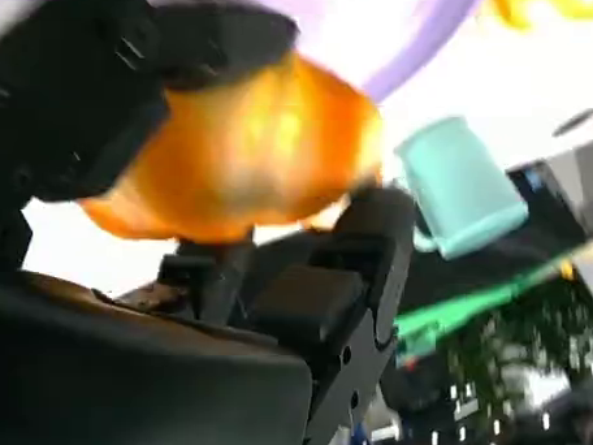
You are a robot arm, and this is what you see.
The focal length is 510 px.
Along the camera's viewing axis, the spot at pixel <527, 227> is ninety-seven centimetres out.
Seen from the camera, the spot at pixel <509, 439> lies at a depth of four hundred twenty-eight centimetres.
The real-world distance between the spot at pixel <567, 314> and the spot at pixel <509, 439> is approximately one hundred twenty-eight centimetres.
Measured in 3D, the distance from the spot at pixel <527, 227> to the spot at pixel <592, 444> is four hundred one centimetres.
